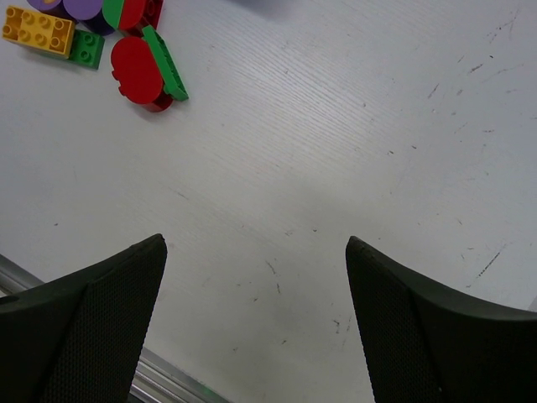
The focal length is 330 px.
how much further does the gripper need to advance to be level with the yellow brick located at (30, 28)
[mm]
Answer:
approximately 237 millimetres
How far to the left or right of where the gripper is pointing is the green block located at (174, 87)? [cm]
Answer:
8.0 centimetres left
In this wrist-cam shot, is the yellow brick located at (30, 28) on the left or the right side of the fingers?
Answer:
left
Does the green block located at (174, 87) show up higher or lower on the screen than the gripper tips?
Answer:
higher
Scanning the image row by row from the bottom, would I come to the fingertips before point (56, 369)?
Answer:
no
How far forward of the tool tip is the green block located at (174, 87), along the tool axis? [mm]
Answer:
approximately 187 millimetres
